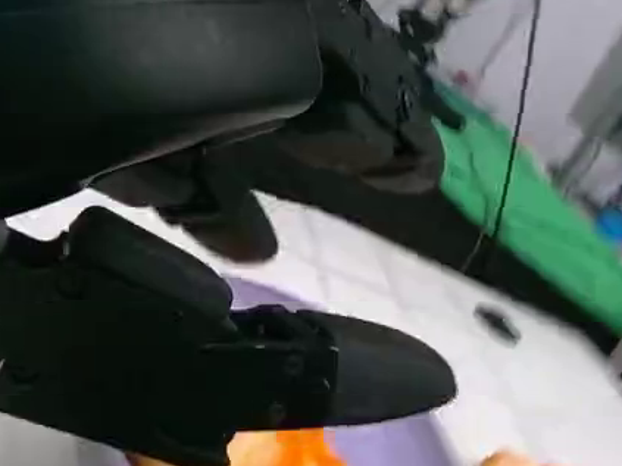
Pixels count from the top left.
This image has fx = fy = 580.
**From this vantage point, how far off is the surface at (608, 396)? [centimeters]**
~60.2 centimeters.

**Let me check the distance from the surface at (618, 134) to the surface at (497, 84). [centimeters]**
~59.7 centimeters.

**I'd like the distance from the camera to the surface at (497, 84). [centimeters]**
~165.2 centimeters.

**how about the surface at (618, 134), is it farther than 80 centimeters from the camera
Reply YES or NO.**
YES.

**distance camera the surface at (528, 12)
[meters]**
~1.579 meters.

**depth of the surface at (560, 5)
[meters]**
~1.554 meters.

